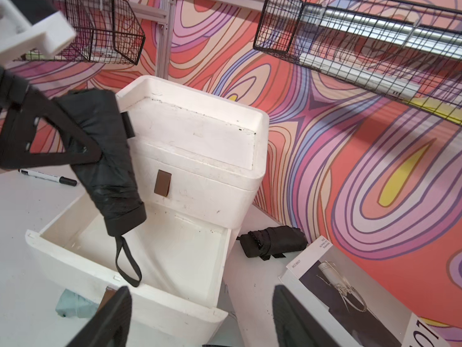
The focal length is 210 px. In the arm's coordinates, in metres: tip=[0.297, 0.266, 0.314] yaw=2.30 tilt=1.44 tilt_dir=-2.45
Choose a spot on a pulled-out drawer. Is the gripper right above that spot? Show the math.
Pulled-out drawer: at (77, 265)
Where the gripper would land: below the image
Gap right in the image ≈ -0.123 m
Gap up in the image ≈ 0.109 m
Image right, in the arm's axes = (cos(yaw), sin(yaw)) = (cos(2.30), sin(2.30)) = (-0.666, 0.746)
Image up, in the arm's axes = (-sin(yaw), cos(yaw)) = (-0.746, -0.666)
Move = gap right × image right + gap up × image up = -0.123 × (-0.666, 0.746) + 0.109 × (-0.746, -0.666) = (0.001, -0.164) m
Goal = tip + move = (0.297, 0.266) + (0.001, -0.164) = (0.298, 0.102) m
Length of the move = √(0.001² + (-0.164)²) = 0.164 m
Lined up (within 0.02 m)? 0.164 ≥ 0.02, so no
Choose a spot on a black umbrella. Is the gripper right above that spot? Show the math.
Black umbrella: at (113, 184)
Where the gripper would land: below the image
Gap right in the image ≈ -0.093 m
Gap up in the image ≈ 0.148 m
Image right, in the arm's axes = (cos(yaw), sin(yaw)) = (cos(2.30), sin(2.30)) = (-0.666, 0.746)
Image up, in the arm's axes = (-sin(yaw), cos(yaw)) = (-0.746, -0.666)
Move = gap right × image right + gap up × image up = -0.093 × (-0.666, 0.746) + 0.148 × (-0.746, -0.666) = (-0.048, -0.168) m
Goal = tip + move = (0.297, 0.266) + (-0.048, -0.168) = (0.249, 0.098) m
Length of the move = √((-0.048)² + (-0.168)²) = 0.175 m
Lined up (within 0.02 m)? 0.175 ≥ 0.02, so no
